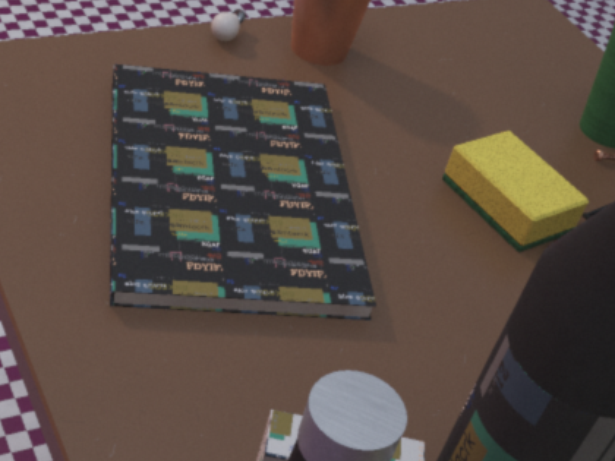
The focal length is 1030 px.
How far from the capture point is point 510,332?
1.504ft

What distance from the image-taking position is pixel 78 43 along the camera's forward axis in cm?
83.6

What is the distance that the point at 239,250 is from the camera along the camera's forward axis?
67.0 cm

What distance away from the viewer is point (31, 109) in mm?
760

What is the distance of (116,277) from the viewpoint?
629 millimetres

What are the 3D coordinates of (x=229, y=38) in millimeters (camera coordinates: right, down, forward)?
(-66, -160, 872)

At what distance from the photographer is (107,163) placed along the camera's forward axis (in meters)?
0.73

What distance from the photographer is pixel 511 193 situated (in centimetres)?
74.5

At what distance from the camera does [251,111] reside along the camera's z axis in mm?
789

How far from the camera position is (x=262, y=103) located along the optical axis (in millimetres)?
800
